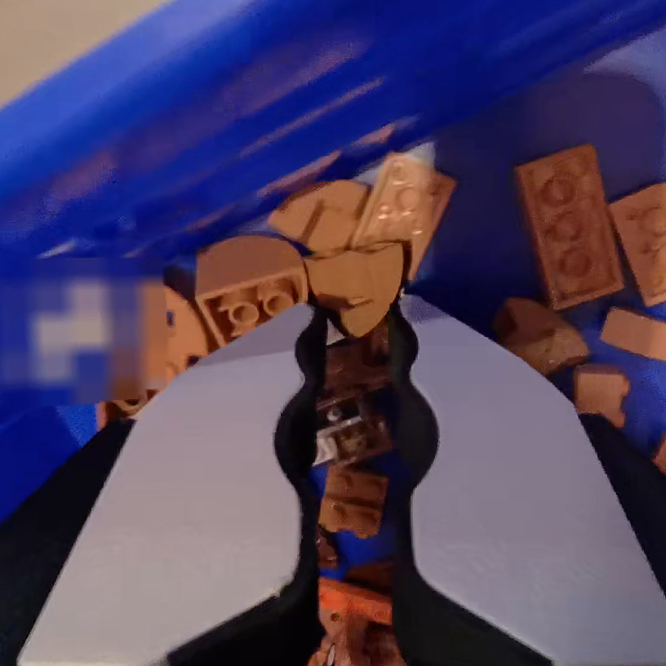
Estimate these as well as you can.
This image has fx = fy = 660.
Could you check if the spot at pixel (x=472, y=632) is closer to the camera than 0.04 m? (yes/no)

No

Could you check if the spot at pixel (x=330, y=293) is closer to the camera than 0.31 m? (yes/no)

Yes

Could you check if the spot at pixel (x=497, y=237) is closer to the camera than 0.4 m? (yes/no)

Yes

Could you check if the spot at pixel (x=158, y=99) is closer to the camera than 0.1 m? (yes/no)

Yes

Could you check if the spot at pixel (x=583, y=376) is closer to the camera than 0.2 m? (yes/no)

Yes

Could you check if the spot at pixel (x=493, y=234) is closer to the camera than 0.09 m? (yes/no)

No

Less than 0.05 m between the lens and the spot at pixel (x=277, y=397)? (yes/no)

No

